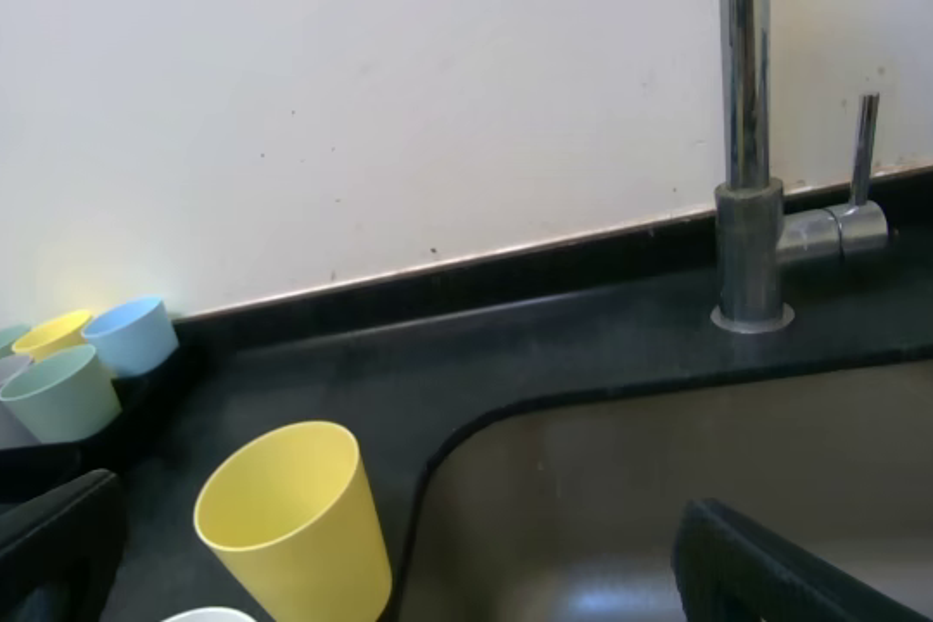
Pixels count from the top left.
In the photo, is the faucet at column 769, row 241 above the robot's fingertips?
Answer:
Yes.
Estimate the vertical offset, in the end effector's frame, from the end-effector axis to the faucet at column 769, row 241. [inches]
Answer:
In the gripper's own frame, the vertical correction needed to align with the faucet at column 769, row 241 is 2.0 inches down.
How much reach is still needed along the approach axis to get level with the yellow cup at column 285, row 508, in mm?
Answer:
Something like 132 millimeters.
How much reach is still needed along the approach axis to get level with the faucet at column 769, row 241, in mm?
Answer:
Something like 271 millimeters.
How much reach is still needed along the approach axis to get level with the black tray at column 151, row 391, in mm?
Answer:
Something like 320 millimeters.
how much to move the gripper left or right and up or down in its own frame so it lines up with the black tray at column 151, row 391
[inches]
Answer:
To line the gripper up with the black tray at column 151, row 391 in its own frame, it should move 8.6 inches to the left and 8.2 inches down.
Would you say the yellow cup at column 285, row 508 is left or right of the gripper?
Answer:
For the yellow cup at column 285, row 508, it's left.
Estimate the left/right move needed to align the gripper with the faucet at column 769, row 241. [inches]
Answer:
Roughly 9.0 inches to the right for the faucet at column 769, row 241.
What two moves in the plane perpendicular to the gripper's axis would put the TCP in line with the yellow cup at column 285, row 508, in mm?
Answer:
To line the gripper up with the yellow cup at column 285, row 508 in its own frame, it should move 60 millimeters to the left and 142 millimeters down.
